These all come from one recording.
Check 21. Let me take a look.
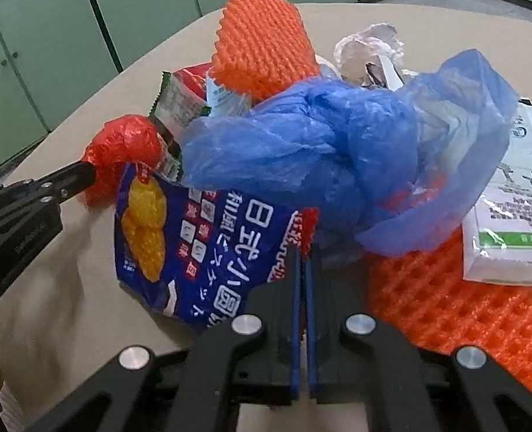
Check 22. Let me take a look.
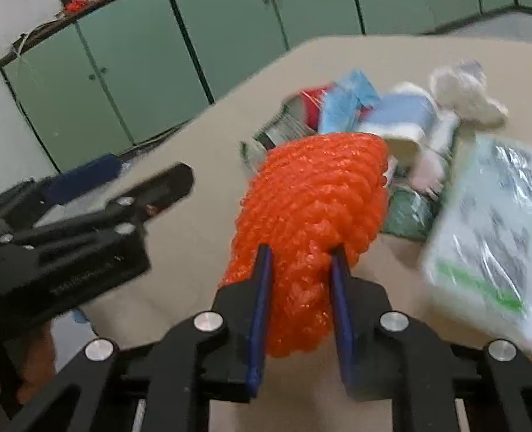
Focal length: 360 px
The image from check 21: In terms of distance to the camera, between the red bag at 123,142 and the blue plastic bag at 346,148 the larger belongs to the red bag.
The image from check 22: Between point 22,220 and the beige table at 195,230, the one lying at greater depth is the beige table at 195,230.
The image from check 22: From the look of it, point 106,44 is 1334 millimetres from the camera.
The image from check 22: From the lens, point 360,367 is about 72 millimetres away.
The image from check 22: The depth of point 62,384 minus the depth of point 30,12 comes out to -1393 millimetres.
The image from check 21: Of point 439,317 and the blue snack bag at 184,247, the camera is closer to point 439,317.
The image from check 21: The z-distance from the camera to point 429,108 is 104 millimetres.
